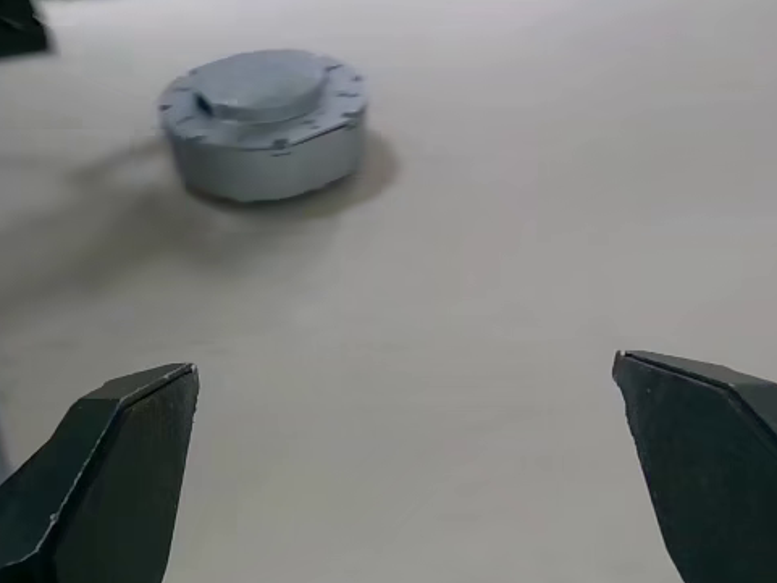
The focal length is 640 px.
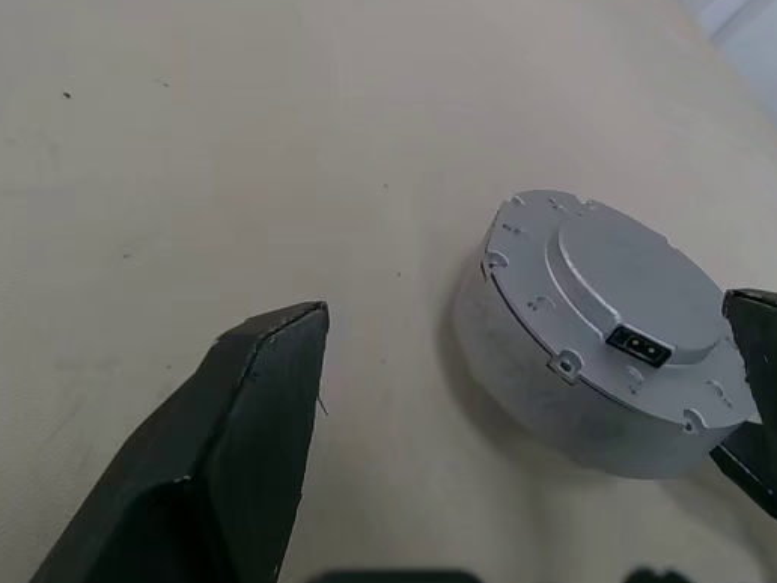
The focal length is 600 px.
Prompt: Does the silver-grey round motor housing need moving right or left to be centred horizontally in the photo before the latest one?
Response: Right

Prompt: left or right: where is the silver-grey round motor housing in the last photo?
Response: Right

